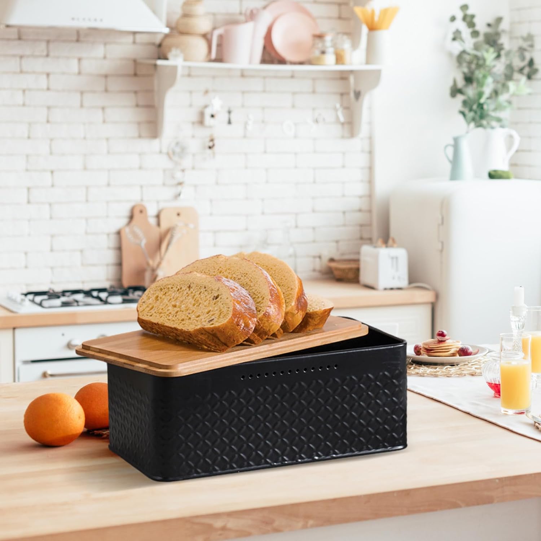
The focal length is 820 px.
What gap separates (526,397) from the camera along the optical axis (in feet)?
5.47

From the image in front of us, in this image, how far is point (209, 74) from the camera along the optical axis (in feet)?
12.8

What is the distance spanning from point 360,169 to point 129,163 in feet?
3.80

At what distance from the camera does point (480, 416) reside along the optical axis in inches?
64.4

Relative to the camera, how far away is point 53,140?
3.73 meters

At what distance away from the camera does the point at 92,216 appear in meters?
3.81

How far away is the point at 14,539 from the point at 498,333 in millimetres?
2941

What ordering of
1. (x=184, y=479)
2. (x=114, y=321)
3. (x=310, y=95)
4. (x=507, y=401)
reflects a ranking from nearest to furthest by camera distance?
(x=184, y=479) → (x=507, y=401) → (x=114, y=321) → (x=310, y=95)

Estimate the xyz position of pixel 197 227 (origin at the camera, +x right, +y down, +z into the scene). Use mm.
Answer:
(-347, -207, 3922)

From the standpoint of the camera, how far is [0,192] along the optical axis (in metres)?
3.68

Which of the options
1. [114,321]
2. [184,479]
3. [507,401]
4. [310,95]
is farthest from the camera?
[310,95]

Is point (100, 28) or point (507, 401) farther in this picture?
point (100, 28)

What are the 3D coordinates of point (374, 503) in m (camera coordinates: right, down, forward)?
(0.16, 0.35, 1.25)

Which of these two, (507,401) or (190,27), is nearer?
(507,401)

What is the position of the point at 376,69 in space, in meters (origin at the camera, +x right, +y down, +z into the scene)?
(0.49, -0.93, 3.83)

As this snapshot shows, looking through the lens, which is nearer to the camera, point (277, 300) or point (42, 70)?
point (277, 300)

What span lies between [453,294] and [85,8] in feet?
6.35

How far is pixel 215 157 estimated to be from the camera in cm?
394

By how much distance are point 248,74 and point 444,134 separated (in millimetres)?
1062

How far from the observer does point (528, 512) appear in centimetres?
140

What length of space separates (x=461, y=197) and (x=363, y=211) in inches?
30.0

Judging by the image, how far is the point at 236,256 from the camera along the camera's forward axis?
1.57 meters

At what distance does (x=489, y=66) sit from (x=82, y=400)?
10.2 feet
